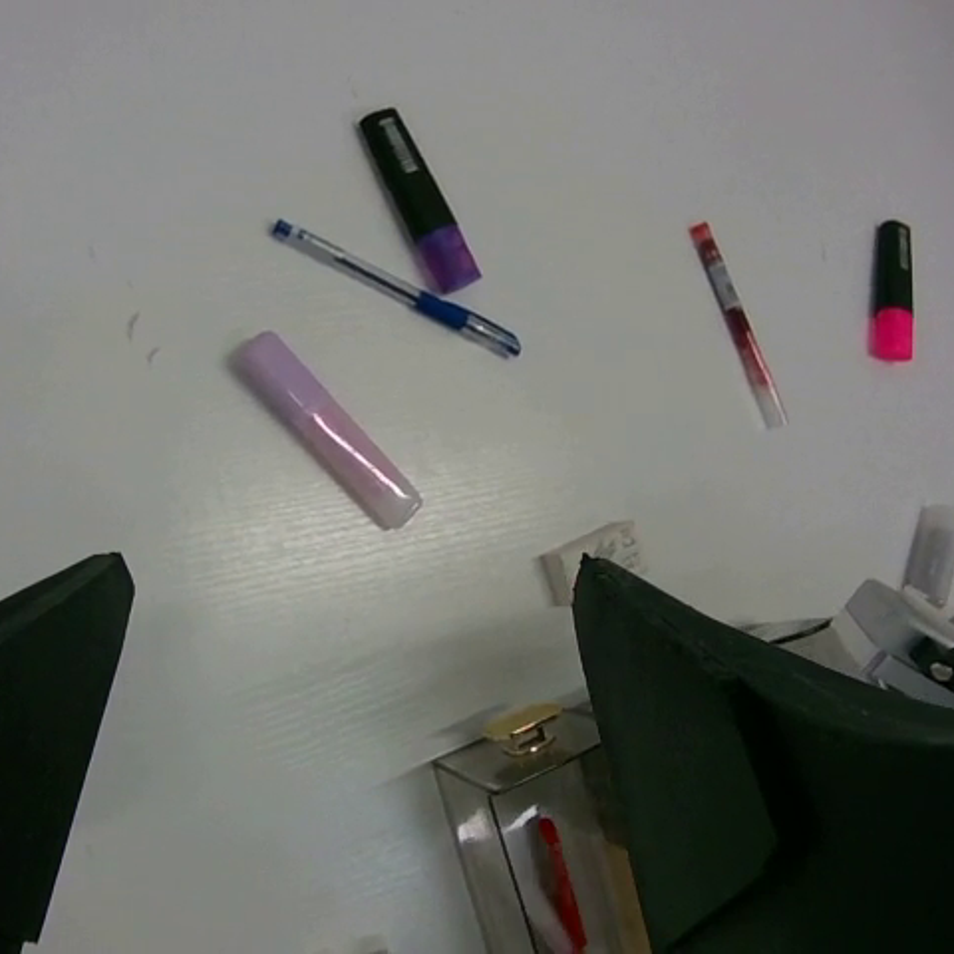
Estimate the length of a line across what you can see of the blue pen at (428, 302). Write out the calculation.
Physical span ≈ 15.0 cm
Endpoints: (275, 222), (520, 351)
Span in the image = √((520 - 275)² + (351 - 222)²) = 277 px
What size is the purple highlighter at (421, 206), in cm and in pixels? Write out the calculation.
Physical span ≈ 10.6 cm
Endpoints: (375, 111), (460, 287)
Span in the image = √((460 - 375)² + (287 - 111)²) = 195 px
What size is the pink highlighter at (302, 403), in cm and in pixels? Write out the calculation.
Physical span ≈ 11.9 cm
Endpoints: (246, 341), (407, 520)
Span in the image = √((407 - 246)² + (520 - 341)²) = 241 px
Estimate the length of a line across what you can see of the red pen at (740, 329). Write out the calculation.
Physical span ≈ 14.1 cm
Endpoints: (699, 225), (779, 427)
Span in the image = √((779 - 699)² + (427 - 225)²) = 217 px
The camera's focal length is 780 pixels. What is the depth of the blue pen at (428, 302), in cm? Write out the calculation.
Distance = focal length · physical span / span in the image = 780 · 15.0 / 277 = 42.2 cm
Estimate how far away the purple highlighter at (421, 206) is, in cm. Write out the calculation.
Distance = focal length · physical span / span in the image = 780 · 10.6 / 195 = 42.4 cm
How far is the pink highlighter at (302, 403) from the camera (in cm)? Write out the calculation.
Distance = focal length · physical span / span in the image = 780 · 11.9 / 241 = 38.5 cm
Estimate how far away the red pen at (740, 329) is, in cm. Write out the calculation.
Distance = focal length · physical span / span in the image = 780 · 14.1 / 217 = 50.7 cm
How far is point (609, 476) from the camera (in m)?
0.457
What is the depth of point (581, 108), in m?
0.486
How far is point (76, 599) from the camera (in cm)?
12.7
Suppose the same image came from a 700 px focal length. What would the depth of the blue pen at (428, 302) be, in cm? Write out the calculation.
Distance = focal length · physical span / span in the image = 700 · 15.0 / 277 = 37.9 cm
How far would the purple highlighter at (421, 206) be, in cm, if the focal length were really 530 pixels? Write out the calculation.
Distance = focal length · physical span / span in the image = 530 · 10.6 / 195 = 28.8 cm
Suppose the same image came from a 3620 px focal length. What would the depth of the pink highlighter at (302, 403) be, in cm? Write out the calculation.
Distance = focal length · physical span / span in the image = 3620 · 11.9 / 241 = 178.7 cm
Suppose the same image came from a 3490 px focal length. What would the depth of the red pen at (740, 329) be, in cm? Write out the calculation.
Distance = focal length · physical span / span in the image = 3490 · 14.1 / 217 = 226.8 cm
